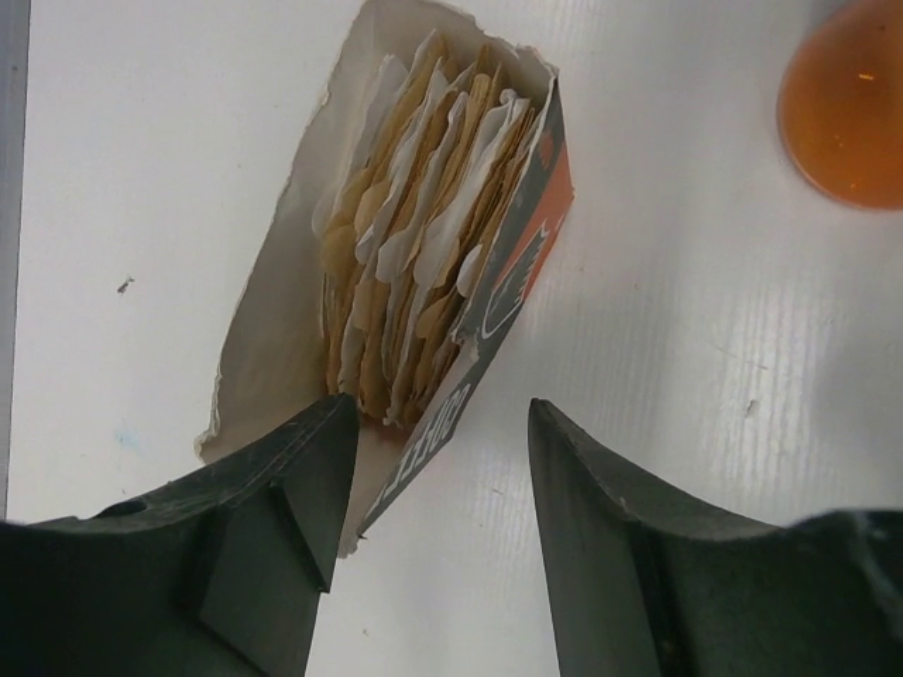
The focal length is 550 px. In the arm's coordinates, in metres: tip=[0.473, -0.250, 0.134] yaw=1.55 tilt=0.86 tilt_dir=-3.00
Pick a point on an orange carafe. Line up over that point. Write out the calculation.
Orange carafe: at (841, 90)
Spot straight below the gripper: (495, 367)
Gap right in the image ≈ 0.141 m
Gap up in the image ≈ 0.115 m
Image right, in the arm's axes = (cos(yaw), sin(yaw)) = (cos(1.55), sin(1.55)) = (0.021, 1.000)
Image up, in the arm's axes = (-sin(yaw), cos(yaw)) = (-1.000, 0.021)
Move = gap right * image right + gap up * image up = 0.141 * (0.021, 1.000) + 0.115 * (-1.000, 0.021) = (-0.112, 0.143) m
Target = tip + move = (0.473, -0.250) + (-0.112, 0.143) = (0.361, -0.107) m
Length of the move = sqrt((-0.112)^2 + 0.143^2) = 0.182 m
Already lined up (within 0.02 m)? 0.182 >= 0.02, so no
